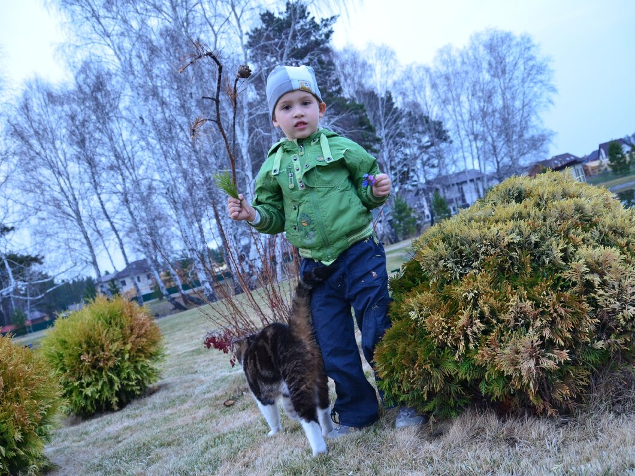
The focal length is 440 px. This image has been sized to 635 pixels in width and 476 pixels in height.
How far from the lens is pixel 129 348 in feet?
16.2

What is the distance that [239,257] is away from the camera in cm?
458

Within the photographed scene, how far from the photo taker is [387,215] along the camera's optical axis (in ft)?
91.7

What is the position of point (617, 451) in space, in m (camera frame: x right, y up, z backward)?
(1.16, -0.82, -1.69)

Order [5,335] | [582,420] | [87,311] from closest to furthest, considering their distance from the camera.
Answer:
1. [582,420]
2. [5,335]
3. [87,311]

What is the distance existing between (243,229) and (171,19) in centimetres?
669

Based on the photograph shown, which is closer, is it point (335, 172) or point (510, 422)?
point (510, 422)

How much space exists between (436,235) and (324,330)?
0.85m

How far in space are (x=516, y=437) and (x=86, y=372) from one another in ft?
14.3

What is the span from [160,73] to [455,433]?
14.4m

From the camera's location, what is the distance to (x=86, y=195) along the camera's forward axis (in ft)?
61.8

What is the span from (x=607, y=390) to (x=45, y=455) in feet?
12.1

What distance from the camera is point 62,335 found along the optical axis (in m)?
4.78

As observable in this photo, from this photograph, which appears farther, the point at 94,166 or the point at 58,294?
the point at 58,294

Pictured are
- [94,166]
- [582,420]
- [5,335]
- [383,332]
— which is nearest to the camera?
[582,420]

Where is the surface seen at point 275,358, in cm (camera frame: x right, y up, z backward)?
(-25, -73, -267)

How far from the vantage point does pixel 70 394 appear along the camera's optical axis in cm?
474

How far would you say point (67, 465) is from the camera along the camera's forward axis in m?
3.32

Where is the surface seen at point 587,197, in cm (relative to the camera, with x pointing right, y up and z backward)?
(149, 22, -242)

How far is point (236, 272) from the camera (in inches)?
160

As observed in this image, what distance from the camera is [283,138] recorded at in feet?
9.33

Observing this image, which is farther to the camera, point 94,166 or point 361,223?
point 94,166

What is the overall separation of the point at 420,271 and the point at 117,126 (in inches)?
707
